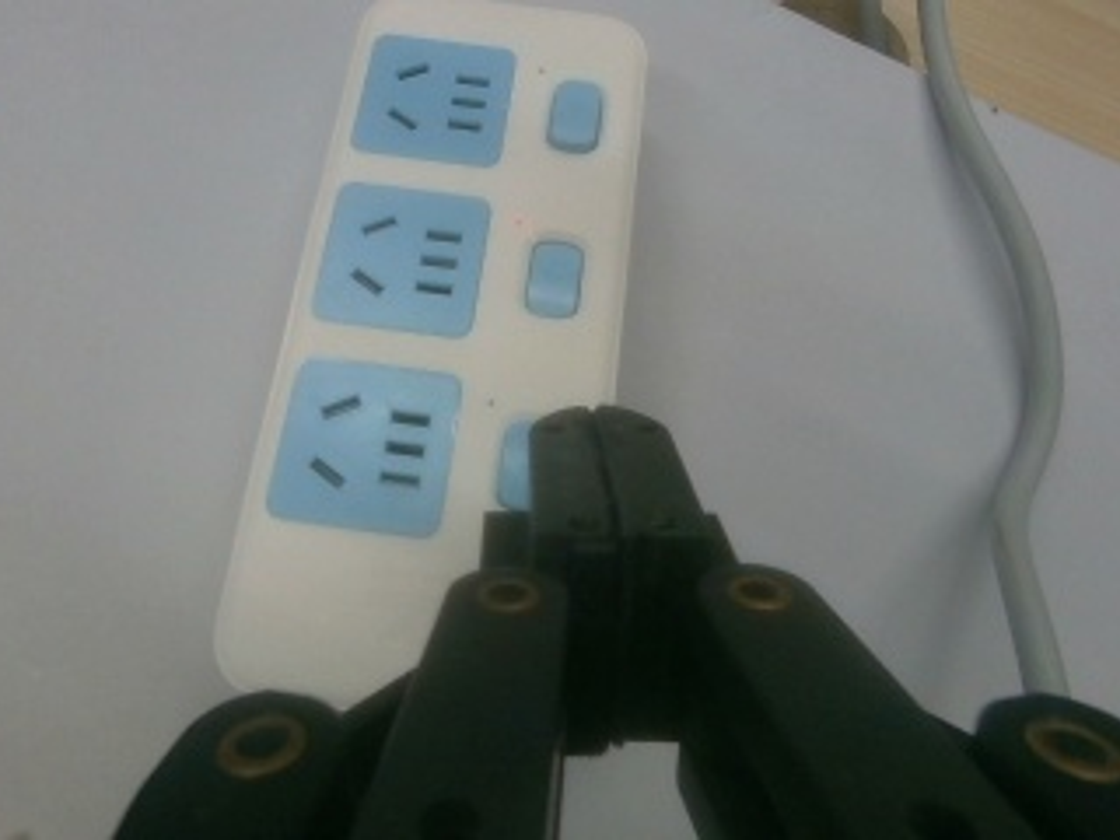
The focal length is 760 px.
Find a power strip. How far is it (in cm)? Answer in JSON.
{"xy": [456, 323], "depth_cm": 16.1}
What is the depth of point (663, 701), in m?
0.081
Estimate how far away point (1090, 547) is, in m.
0.181
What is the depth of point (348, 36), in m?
0.218
